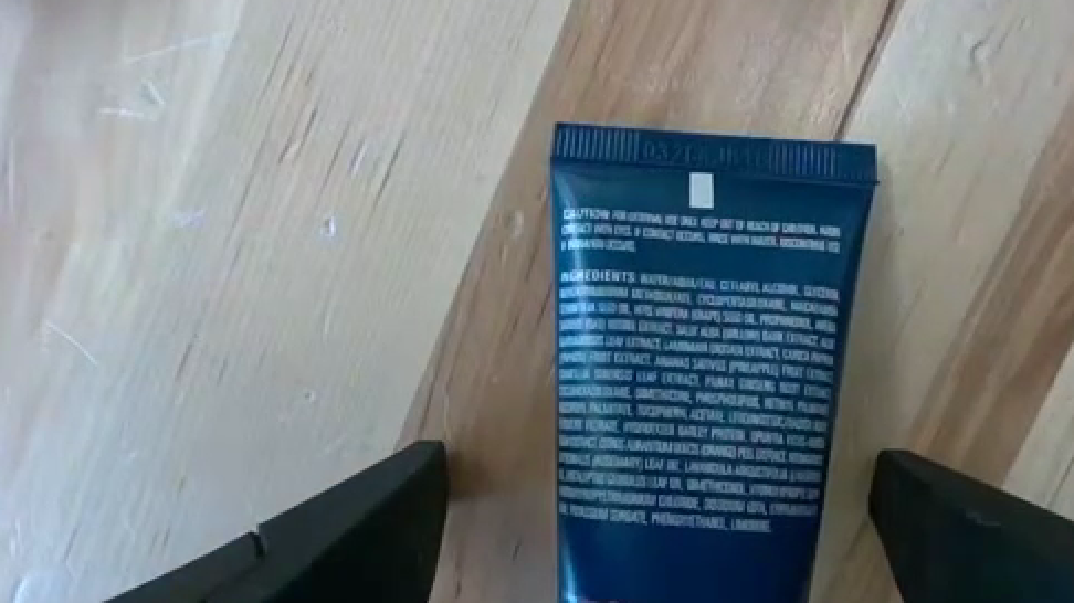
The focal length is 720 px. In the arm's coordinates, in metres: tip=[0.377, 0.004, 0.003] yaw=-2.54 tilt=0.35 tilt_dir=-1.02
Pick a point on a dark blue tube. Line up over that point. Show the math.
Dark blue tube: at (708, 383)
Where the gripper would land: (664, 490)
Gap right in the image: about 0.004 m
Gap up in the image: about 0.017 m
Image right, in the arm's axes = (cos(yaw), sin(yaw)) = (cos(-2.54), sin(-2.54)) = (-0.824, -0.566)
Image up, in the arm's axes = (-sin(yaw), cos(yaw)) = (0.566, -0.824)
Move = gap right * image right + gap up * image up = 0.004 * (-0.824, -0.566) + 0.017 * (0.566, -0.824) = (0.006, -0.016) m
Target = tip + move = (0.377, 0.004) + (0.006, -0.016) = (0.383, -0.012) m
Length of the move = sqrt(0.006^2 + (-0.016)^2) = 0.017 m
Already lined up (within 0.02 m)? 0.017 < 0.02, so yes
